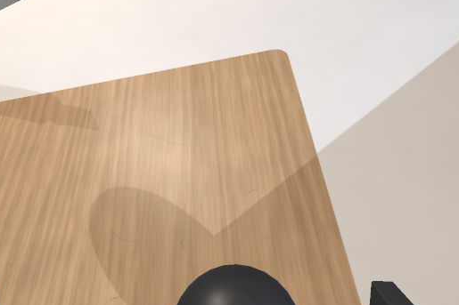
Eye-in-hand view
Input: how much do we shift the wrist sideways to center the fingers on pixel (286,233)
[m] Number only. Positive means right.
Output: 0.055
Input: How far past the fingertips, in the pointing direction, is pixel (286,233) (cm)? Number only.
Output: 13.0
